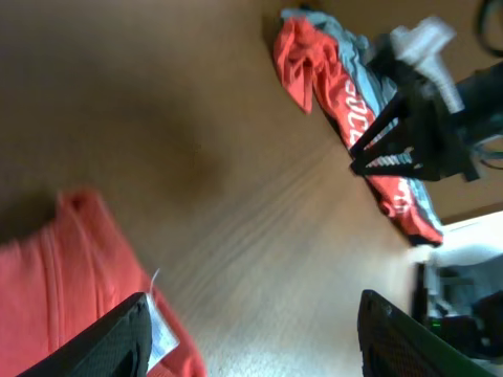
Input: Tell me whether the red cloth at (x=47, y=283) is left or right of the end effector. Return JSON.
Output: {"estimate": "left"}
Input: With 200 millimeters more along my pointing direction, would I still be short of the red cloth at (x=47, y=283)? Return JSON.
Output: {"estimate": false}
